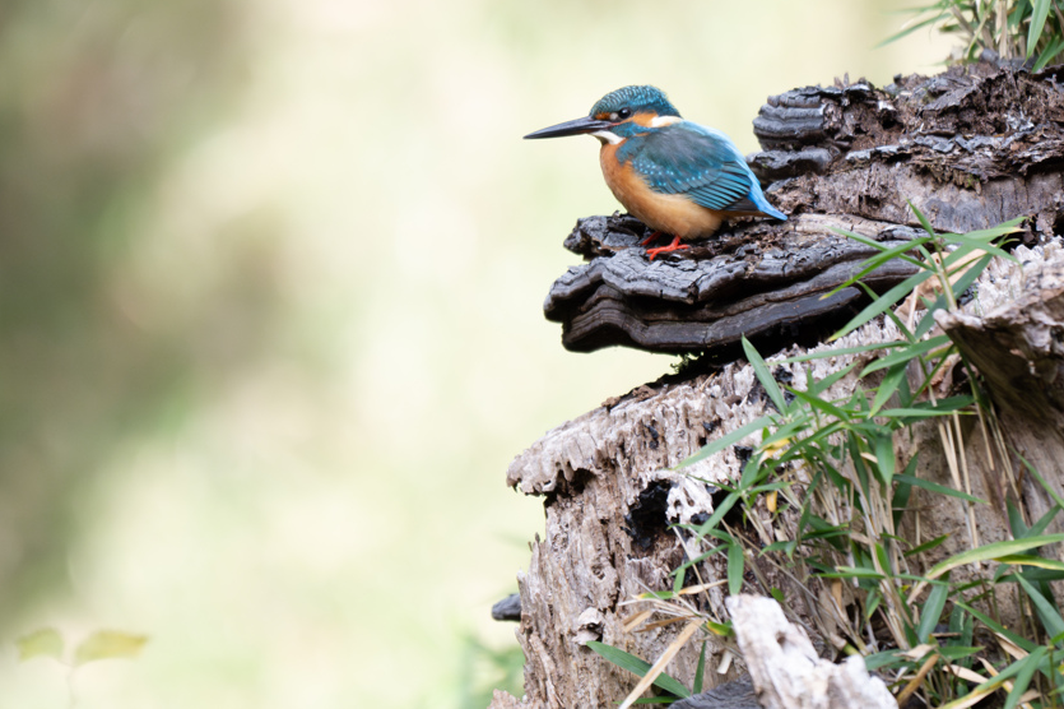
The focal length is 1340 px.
(1) check: width of the kingfisher < 5 in?
Solution: yes
(2) Let me know the depth of the kingfisher. Use inches. Roughly is fine.
Solution: 28
